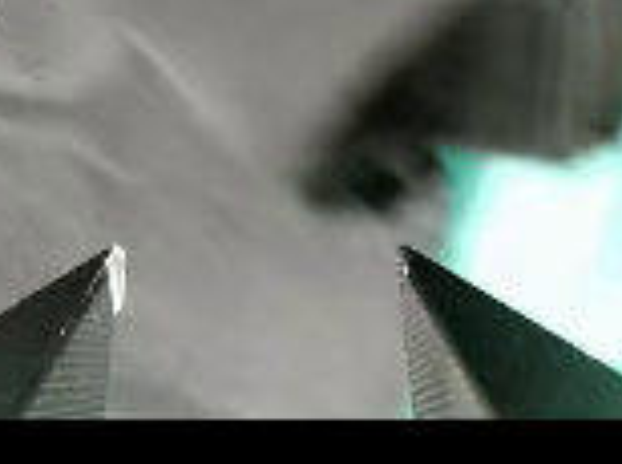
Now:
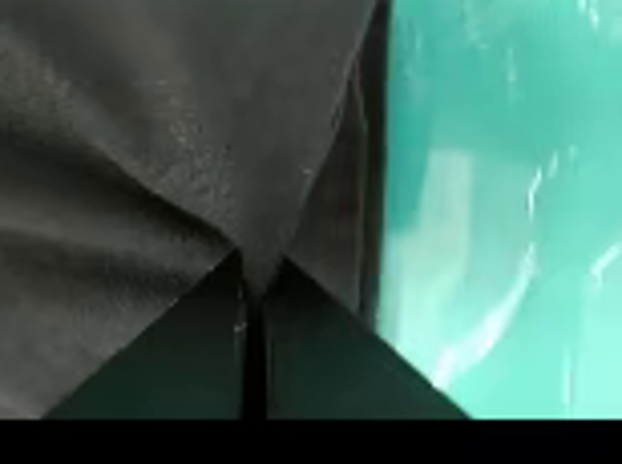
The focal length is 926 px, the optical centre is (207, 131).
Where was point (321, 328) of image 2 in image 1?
on the gripper
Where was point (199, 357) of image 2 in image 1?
on the gripper
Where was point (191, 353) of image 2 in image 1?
on the gripper
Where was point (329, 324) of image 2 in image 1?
on the gripper
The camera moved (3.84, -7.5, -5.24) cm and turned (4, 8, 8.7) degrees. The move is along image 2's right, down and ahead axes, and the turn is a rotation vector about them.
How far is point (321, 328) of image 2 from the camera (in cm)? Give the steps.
Same point in image 1: it moves with the camera, so can't triangulate
Estimated depth ≈ 13.0 cm
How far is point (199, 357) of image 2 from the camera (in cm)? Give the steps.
Same point in image 1: it moves with the camera, so can't triangulate
Estimated depth ≈ 12.1 cm
